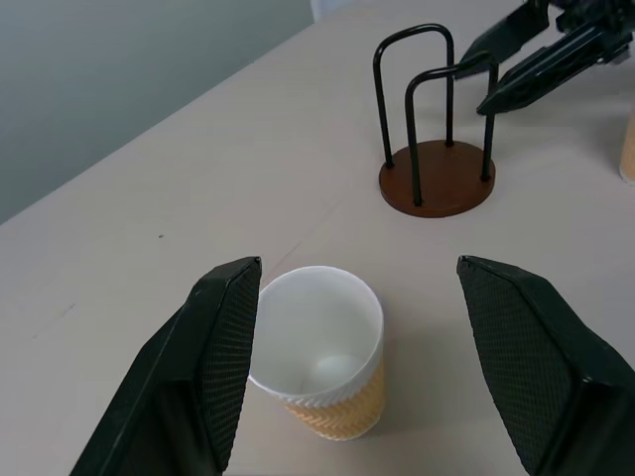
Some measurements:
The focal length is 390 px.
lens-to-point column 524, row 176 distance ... 34 cm
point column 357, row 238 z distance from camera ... 35 cm
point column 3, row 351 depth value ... 37 cm
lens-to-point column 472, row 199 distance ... 33 cm
